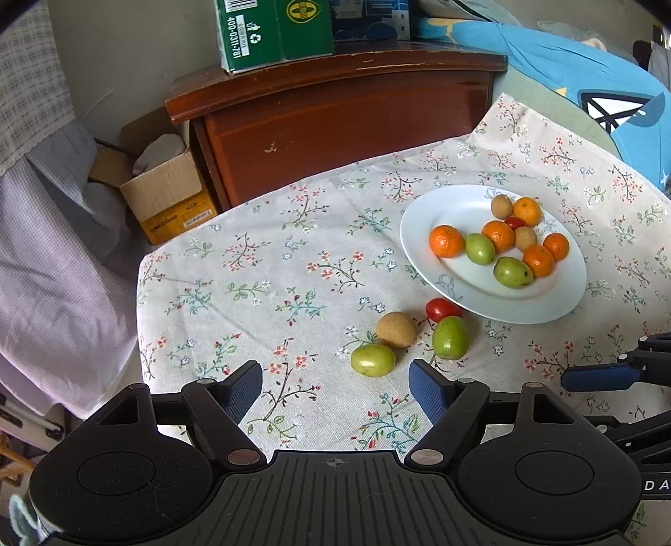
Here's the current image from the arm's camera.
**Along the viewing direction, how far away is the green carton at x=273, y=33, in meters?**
Approx. 0.229 meters.

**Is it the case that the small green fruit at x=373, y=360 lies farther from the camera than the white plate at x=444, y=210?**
No.

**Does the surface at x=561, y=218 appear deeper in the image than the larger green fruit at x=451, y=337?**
Yes.

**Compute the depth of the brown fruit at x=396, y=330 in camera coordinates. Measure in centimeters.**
Approx. 22.0 centimeters.

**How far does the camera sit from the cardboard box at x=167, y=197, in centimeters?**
Approx. 41.6 centimeters.

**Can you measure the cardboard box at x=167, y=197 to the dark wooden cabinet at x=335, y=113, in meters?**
Approx. 0.279 meters.

